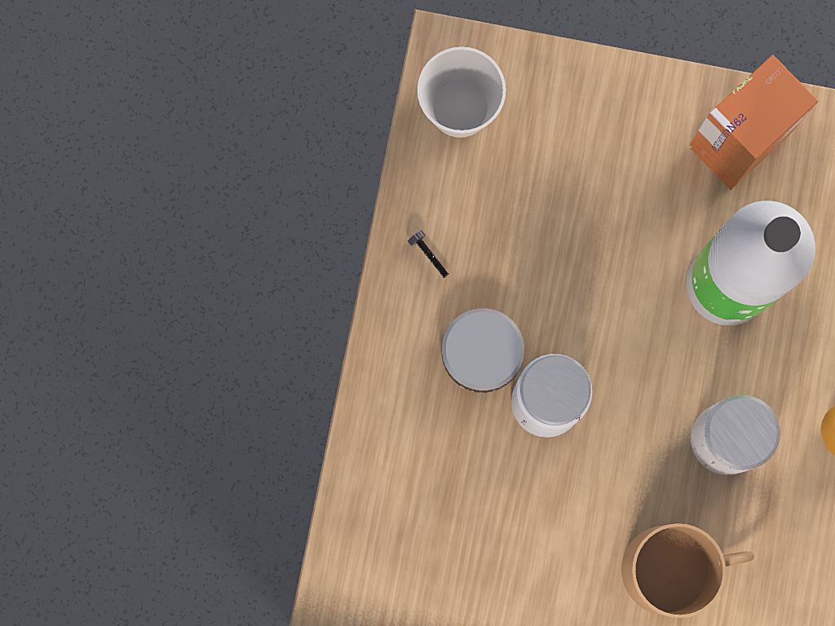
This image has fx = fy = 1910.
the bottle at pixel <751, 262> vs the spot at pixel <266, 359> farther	spot at pixel <266, 359>
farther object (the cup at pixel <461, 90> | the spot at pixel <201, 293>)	spot at pixel <201, 293>
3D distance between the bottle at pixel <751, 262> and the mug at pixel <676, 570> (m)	0.38
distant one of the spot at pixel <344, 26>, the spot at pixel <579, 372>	spot at pixel <344, 26>
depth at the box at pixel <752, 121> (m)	1.87
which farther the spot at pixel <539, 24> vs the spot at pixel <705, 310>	spot at pixel <539, 24>
